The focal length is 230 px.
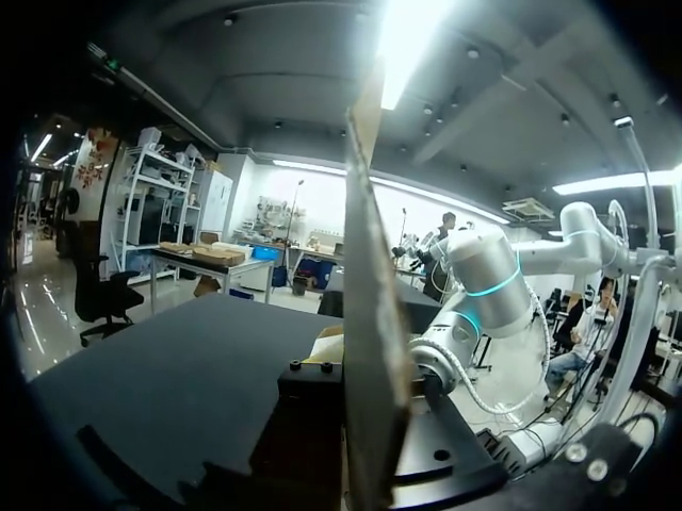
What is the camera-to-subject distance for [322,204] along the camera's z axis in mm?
4783

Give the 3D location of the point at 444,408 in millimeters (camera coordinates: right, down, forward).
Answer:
(175, 270, 326)

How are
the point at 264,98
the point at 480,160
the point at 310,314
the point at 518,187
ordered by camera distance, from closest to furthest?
the point at 310,314 < the point at 264,98 < the point at 480,160 < the point at 518,187

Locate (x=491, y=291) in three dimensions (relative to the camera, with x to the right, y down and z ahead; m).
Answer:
(0.215, 0.043, 0.293)

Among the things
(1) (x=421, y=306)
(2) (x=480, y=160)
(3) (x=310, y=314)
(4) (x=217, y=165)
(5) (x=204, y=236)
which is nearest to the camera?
(3) (x=310, y=314)

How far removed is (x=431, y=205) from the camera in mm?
5064

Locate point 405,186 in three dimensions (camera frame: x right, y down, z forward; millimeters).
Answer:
(1233, -1727, 4763)

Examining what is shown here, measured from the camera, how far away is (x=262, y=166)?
4557 millimetres

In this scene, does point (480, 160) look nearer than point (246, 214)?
Yes

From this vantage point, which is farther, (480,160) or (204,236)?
(480,160)

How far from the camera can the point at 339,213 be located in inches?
190.16

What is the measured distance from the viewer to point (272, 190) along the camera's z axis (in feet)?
15.185

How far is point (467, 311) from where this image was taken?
13.60 inches

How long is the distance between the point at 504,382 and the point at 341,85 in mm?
4252

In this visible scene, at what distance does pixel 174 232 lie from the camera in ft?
8.262

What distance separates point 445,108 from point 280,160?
3.384 m

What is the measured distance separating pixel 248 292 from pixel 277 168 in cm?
296.8

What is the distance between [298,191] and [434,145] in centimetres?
298.6

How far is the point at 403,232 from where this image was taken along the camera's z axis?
15.817 ft

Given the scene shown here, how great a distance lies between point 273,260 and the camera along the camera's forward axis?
1996 mm

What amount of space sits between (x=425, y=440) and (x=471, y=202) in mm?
5424

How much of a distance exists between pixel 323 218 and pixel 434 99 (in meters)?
3.282
